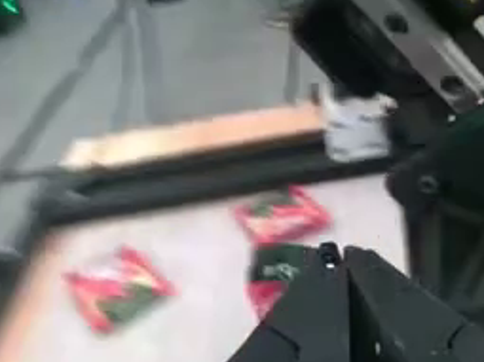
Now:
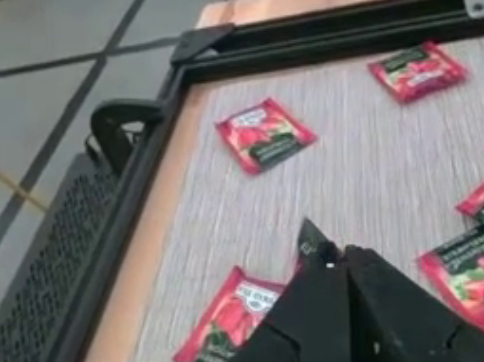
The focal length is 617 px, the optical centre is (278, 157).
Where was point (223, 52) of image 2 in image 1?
[85, 194]
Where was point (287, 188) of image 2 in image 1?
[137, 347]
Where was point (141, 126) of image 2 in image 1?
out of view
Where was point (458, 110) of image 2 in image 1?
hidden
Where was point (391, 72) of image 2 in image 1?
[255, 217]
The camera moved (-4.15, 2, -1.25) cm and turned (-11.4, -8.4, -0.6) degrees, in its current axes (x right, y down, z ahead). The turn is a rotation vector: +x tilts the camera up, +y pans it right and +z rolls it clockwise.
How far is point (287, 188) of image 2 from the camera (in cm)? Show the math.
In image 1: (137, 347)
Lens distortion: small
With the camera's turn undone = (137, 347) rotated by (11.4, 8.4, 0.6) degrees = (232, 215)
Parallax in x = 232 − 287 = -55 px
Pixels from centre = 232 − 278 = -46 px
Depth = (focal length × move right − pixels from centre × move ahead) ÷ parallax = (617 × (-4.15) − (-46) × (-1.25)) ÷ (-55) = (-2560.55 − 57.5) ÷ (-55) = -2618.05 ÷ (-55) = 47.6 cm
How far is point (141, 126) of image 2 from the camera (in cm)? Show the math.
In image 1: out of view, so can't triangulate
Depth by eye ≈ 58.6 cm
